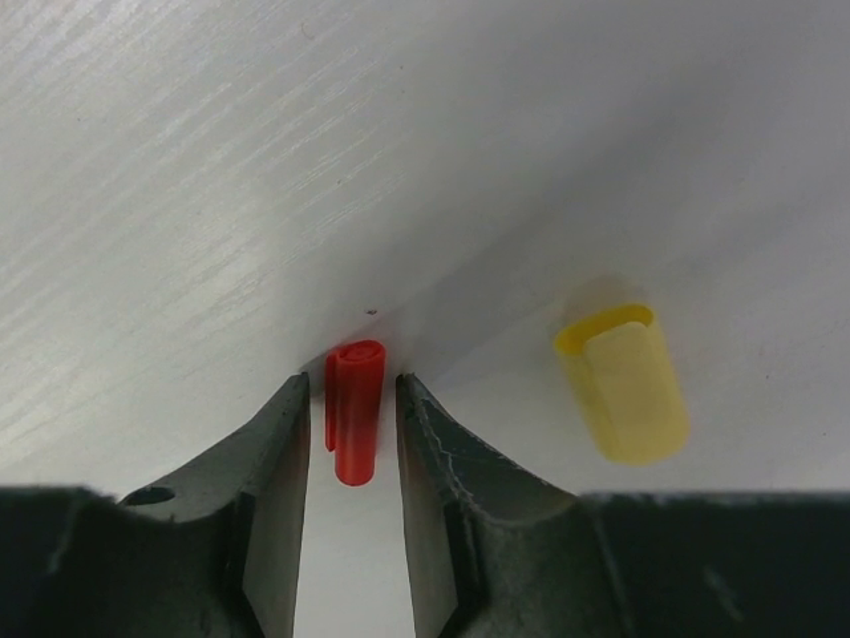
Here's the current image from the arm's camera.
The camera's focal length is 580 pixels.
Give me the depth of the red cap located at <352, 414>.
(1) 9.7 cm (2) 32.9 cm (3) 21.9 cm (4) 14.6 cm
(4) 14.6 cm
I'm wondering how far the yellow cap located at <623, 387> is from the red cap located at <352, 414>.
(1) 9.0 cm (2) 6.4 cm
(2) 6.4 cm
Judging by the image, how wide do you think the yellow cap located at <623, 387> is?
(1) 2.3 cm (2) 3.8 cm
(1) 2.3 cm
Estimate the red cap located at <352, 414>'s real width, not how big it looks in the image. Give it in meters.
0.014 m
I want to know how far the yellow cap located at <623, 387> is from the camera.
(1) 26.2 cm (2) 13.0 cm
(2) 13.0 cm
